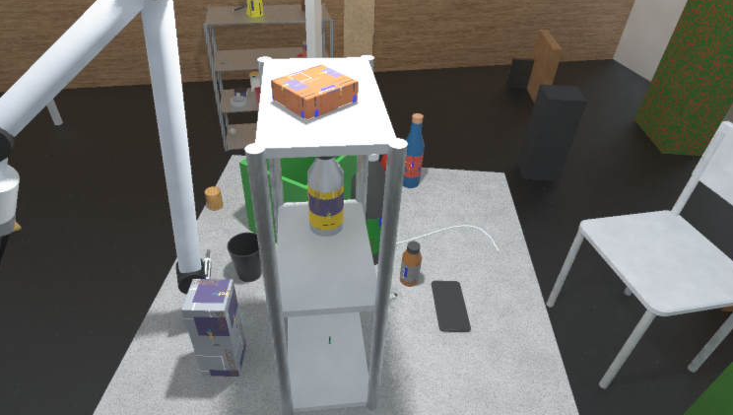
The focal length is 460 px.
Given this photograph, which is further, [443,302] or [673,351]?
[673,351]

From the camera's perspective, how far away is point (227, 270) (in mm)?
1123

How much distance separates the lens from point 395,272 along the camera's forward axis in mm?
1144

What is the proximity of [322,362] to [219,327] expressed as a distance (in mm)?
230

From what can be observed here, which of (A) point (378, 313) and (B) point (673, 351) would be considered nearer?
(A) point (378, 313)

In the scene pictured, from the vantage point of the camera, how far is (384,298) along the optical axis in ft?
2.19

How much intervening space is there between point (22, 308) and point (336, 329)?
5.365 feet

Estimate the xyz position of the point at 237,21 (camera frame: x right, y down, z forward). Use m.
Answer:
(-0.693, -1.003, 2.450)

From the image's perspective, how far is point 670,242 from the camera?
1.68m

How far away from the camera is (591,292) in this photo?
6.862ft

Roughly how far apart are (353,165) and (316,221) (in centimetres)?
43.9

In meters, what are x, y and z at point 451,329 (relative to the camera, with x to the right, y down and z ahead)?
(0.185, 0.265, 1.010)

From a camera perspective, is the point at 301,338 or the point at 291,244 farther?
the point at 301,338

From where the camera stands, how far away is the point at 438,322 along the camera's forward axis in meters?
1.02

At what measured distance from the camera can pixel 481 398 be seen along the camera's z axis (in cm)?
89.8

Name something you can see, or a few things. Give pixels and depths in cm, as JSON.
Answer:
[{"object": "phone", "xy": [450, 307], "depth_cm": 105.8}, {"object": "box", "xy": [215, 326], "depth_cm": 80.6}, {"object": "bottle", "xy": [325, 196], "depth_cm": 74.8}]

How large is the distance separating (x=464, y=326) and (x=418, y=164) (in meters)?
0.53

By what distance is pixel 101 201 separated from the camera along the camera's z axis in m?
2.43
